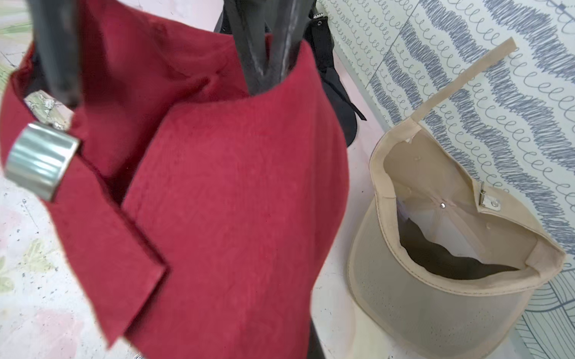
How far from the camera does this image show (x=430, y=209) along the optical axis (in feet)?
1.412

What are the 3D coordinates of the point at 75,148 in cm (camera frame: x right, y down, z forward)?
(-5.0, -0.7, 5.9)

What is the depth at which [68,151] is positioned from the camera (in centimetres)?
5.9

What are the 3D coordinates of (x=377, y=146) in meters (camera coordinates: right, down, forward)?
(0.131, -0.045, 0.375)

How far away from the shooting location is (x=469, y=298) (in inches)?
12.05

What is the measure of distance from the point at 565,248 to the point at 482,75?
23.1cm

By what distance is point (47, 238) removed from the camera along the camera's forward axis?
0.291m

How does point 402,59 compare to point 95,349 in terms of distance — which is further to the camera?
point 402,59

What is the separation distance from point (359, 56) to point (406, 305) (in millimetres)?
483

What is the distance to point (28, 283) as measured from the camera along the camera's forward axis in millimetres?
269

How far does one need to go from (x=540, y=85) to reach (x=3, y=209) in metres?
0.658

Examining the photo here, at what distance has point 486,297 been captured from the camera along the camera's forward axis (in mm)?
299

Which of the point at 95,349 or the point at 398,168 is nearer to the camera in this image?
the point at 95,349

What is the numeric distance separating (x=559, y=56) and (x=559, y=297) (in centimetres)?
27.9

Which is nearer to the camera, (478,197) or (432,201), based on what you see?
(478,197)

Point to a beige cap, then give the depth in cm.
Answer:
(453, 299), 31.3 cm

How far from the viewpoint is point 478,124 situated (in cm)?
38.6

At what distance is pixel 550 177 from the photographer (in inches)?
12.86
